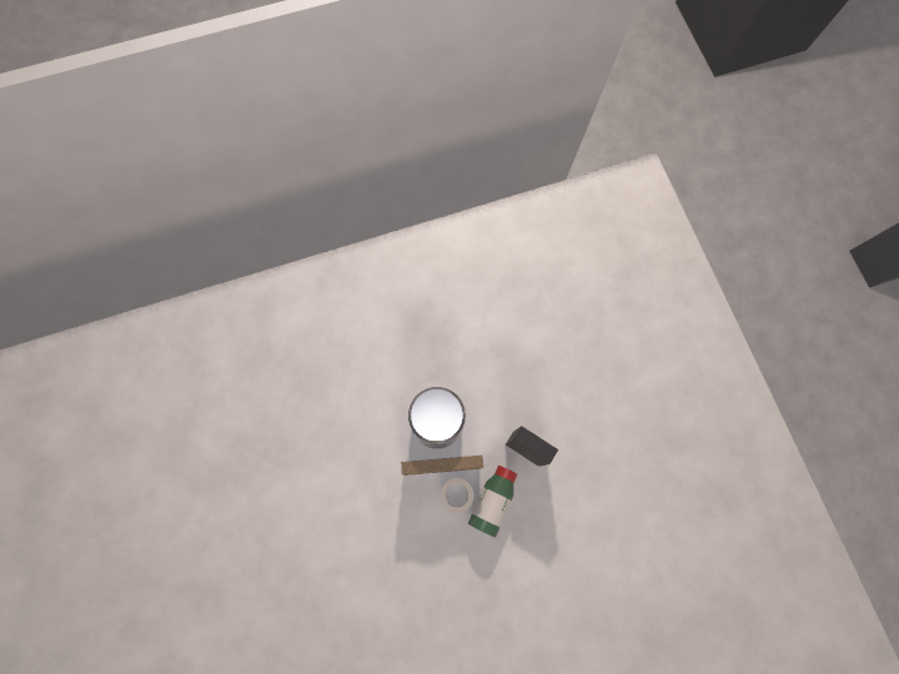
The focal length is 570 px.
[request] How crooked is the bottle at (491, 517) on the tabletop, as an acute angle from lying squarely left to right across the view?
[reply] 65 deg.
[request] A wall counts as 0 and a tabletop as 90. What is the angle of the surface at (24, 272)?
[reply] 0 deg.
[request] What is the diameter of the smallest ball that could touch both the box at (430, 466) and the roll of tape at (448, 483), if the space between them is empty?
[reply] 1.0 cm.
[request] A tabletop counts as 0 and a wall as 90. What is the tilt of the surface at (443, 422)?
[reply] 0 deg.
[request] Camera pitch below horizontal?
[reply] 76 deg.
